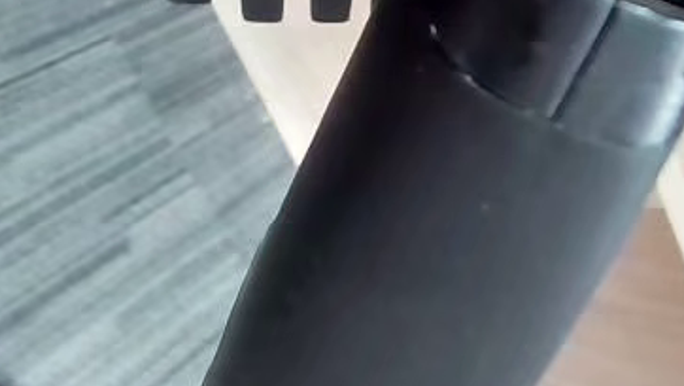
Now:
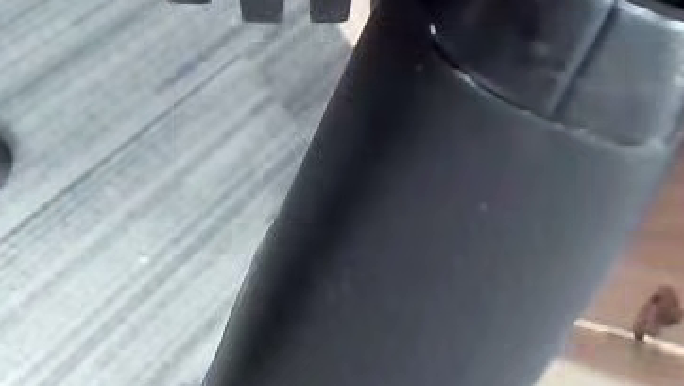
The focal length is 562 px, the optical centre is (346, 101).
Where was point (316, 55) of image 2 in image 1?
[197, 52]
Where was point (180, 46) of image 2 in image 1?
[40, 15]
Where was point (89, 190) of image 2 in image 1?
out of view
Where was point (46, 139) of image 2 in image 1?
out of view
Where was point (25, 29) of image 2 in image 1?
out of view
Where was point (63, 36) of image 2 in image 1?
out of view
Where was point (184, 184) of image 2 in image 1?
[14, 161]
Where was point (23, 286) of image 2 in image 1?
out of view
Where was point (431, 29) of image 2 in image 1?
on the gripper
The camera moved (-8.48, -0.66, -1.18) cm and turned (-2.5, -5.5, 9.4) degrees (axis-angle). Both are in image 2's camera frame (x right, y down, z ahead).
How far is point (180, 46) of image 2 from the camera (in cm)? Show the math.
In image 1: (40, 15)
Lens distortion: small
Corrected for the turn = (40, 15) rotated by (2.5, 5.5, -9.4) degrees = (94, 39)
Parallax in x = 94 - 180 = -86 px
Pixels from centre = 94 - 346 = -252 px
Depth = (focal length * move right - pixels from centre * move ahead) / parallax = (562 * (-8.48) - (-252) * (-1.18)) / (-86) = (-4765.76 - 297.36) / (-86) = -5063.12 / (-86) = 58.9 cm
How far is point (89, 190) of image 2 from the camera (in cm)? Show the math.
In image 1: out of view, so can't triangulate
Estimated depth ~ 54.7 cm
